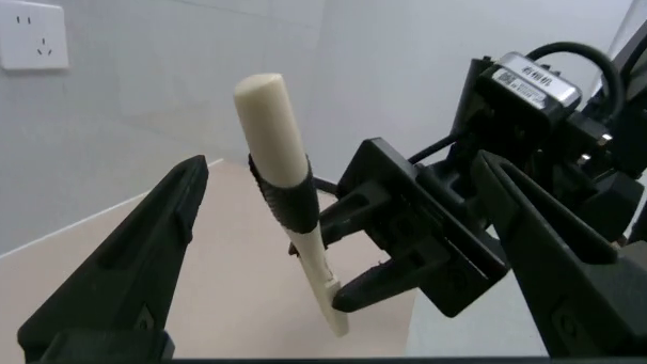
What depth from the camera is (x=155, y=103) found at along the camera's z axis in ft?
1.710

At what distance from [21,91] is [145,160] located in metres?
0.196

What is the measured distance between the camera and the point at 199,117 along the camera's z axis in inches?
24.44

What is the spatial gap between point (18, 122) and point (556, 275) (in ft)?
1.586

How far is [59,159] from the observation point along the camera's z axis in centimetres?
41.8

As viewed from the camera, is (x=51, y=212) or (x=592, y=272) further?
(x=51, y=212)

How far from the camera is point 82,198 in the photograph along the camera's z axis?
0.463 metres

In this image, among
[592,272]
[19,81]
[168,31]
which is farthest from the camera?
[168,31]

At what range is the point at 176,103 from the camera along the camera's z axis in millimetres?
559

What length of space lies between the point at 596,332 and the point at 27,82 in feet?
1.606

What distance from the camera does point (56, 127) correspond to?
40.2cm

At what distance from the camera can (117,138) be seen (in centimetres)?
48.2

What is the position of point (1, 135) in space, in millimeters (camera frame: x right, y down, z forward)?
(-338, -49, 358)

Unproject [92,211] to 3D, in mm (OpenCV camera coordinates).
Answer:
(-327, 42, 484)

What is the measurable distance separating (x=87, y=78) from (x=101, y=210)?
0.190 meters

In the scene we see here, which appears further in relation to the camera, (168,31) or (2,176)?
(168,31)

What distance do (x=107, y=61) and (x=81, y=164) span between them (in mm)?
137

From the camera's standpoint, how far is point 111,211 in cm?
50.9

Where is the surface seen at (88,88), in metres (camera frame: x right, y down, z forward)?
(-0.289, -0.115, 0.421)

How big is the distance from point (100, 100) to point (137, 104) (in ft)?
0.180

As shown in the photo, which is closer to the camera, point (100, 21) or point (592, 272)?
point (592, 272)

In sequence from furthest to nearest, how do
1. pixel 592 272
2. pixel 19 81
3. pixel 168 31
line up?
pixel 168 31, pixel 19 81, pixel 592 272

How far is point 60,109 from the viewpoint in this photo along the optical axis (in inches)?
15.73
